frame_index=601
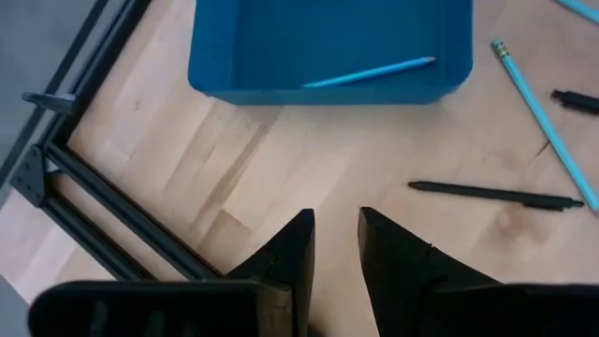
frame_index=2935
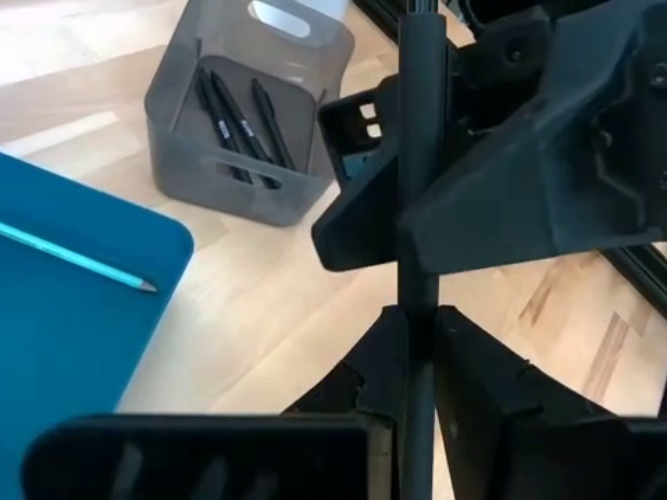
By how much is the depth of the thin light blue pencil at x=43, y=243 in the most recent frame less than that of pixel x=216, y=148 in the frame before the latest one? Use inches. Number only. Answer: 1.9
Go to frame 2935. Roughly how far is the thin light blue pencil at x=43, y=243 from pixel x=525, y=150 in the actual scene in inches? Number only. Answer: 12.4
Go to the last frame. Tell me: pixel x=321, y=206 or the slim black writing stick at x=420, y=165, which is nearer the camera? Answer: slim black writing stick at x=420, y=165
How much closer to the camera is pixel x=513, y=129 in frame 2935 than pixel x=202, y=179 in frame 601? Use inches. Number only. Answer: 10.2
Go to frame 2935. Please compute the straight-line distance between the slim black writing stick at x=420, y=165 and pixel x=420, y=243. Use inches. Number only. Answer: 0.7
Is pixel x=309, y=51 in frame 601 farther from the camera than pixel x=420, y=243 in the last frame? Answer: Yes.
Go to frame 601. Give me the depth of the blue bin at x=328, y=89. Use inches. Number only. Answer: 10.6
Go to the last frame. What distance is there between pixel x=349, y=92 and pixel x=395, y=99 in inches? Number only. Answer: 15.2
